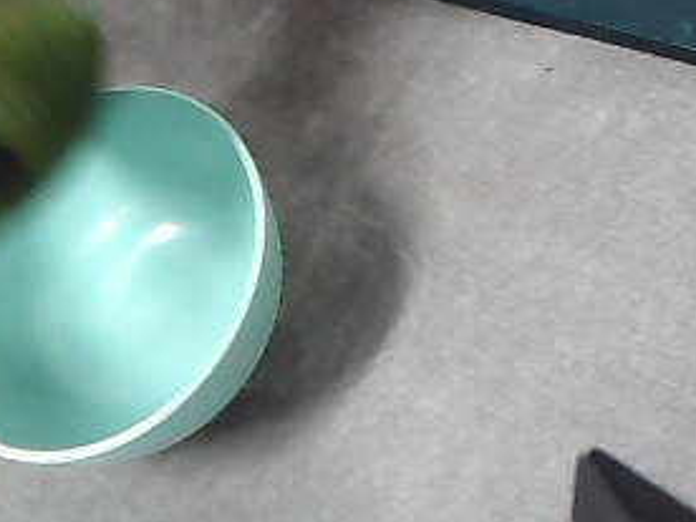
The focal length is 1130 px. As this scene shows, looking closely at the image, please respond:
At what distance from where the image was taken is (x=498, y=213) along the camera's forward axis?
0.356 meters

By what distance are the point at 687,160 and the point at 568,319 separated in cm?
5.9

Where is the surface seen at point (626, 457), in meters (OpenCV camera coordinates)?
(0.075, 0.053, 0.315)

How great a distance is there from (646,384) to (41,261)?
198 millimetres

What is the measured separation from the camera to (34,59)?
259 mm

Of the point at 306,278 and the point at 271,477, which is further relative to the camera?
the point at 306,278

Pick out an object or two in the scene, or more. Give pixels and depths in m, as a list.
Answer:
- avocado [6, 81]: 0.255 m

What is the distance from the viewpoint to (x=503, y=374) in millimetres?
335

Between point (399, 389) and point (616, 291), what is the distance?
6.9cm

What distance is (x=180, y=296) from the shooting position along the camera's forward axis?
37.7cm

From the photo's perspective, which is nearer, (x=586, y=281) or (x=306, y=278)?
(x=586, y=281)

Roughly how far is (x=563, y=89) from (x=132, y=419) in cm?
17.2

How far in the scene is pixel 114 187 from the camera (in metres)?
0.385

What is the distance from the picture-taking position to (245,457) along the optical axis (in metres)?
0.352

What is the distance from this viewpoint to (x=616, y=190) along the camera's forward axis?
0.346m

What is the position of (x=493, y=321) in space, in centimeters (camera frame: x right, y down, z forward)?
(4.3, 1.8, 34.2)

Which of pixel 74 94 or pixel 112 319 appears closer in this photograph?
pixel 74 94

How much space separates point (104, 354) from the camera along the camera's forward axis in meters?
0.375
